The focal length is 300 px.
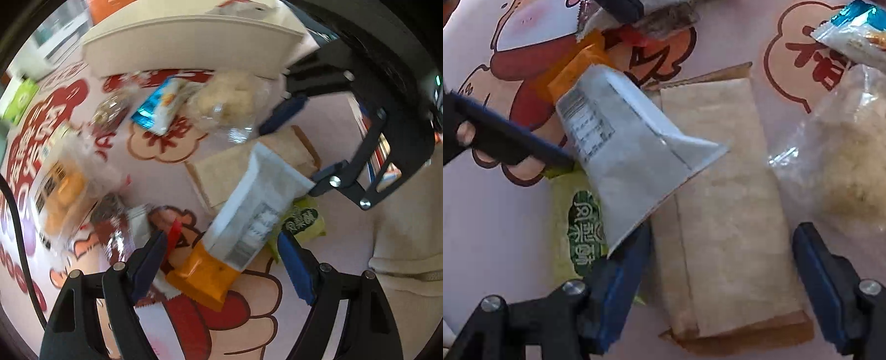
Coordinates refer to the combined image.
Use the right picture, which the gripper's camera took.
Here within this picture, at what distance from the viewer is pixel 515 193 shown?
0.548 ft

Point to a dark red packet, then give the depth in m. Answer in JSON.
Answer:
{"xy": [660, 3], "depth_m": 0.146}

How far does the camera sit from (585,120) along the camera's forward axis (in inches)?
4.92

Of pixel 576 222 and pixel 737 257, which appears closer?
pixel 737 257

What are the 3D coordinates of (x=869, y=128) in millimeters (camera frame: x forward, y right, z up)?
(90, 75, 18)

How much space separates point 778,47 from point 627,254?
12.8 cm

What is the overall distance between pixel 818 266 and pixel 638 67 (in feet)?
0.450

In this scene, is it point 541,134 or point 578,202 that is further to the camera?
point 541,134

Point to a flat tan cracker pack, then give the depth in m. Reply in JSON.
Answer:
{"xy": [724, 200], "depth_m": 0.116}

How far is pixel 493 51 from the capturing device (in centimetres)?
21.5

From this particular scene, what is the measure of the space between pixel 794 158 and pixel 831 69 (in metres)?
0.058

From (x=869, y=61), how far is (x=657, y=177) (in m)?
0.112

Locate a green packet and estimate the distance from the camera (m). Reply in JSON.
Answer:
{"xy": [578, 229], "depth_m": 0.129}

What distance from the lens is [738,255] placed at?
0.109m

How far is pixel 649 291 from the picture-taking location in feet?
0.430

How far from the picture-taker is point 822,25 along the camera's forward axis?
0.415ft

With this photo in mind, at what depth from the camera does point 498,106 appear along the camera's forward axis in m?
0.191

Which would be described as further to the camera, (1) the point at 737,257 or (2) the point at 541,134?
(2) the point at 541,134

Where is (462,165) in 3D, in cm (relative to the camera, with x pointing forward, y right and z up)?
(19.1, -15.5, 0.6)

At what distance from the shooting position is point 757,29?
14.8 cm
